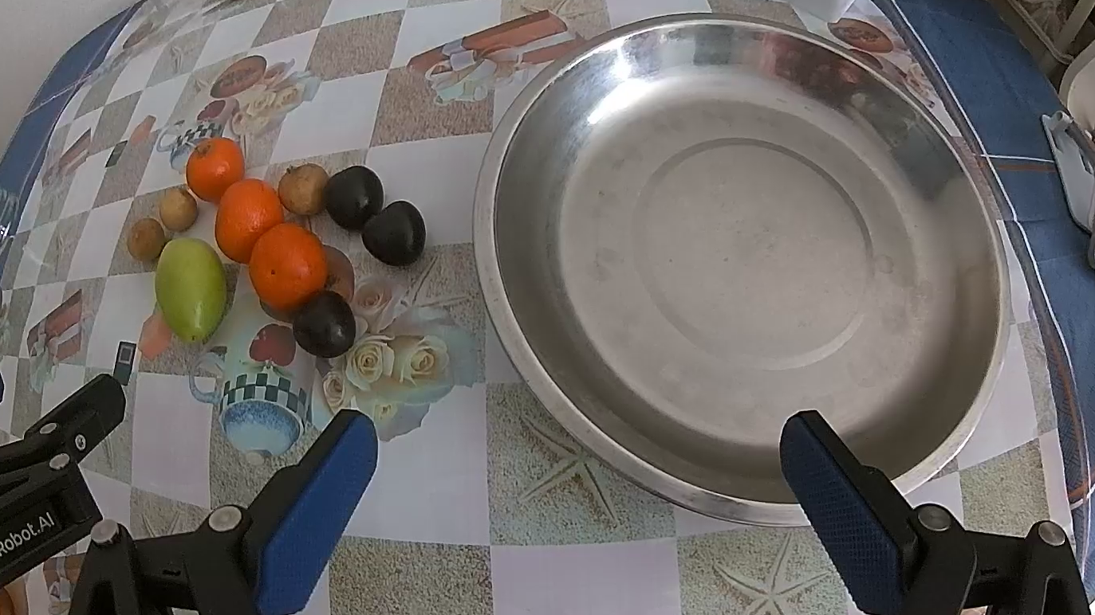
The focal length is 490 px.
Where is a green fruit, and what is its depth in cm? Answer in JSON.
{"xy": [189, 269], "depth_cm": 17.1}
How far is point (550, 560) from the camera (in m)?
0.152
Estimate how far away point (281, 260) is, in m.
0.175
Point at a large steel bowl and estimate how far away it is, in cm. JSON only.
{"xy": [726, 229], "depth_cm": 20.6}
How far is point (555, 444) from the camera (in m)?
0.171
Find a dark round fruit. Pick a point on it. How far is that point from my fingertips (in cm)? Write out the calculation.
Where the fingertips would meet: at (578, 410), depth: about 12.9 cm
Dark round fruit: at (393, 233), depth: about 18.8 cm
Ahead = object depth - fingertip depth = 18.8 - 12.9 = 5.9 cm
Right of the fingertips: about -7.4 cm
Down from the fingertips: about -5.4 cm
Total distance = sqrt(ahead^2 + right^2 + down^2) = sqrt(5.9^2 + (-7.4)^2 + (-5.4)^2) = 10.9 cm
